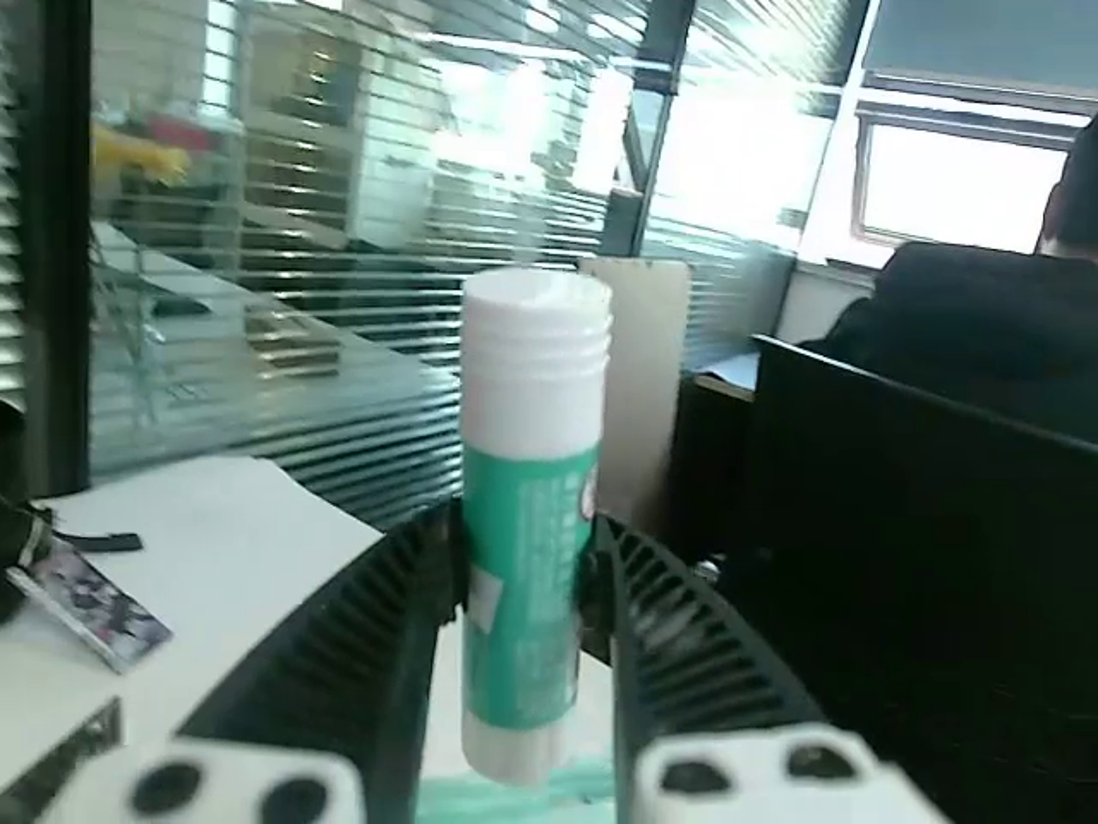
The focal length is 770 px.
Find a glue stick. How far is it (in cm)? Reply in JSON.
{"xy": [529, 515], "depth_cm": 12.0}
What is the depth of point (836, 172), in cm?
227.2
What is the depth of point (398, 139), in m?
0.938
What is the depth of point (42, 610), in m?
0.540
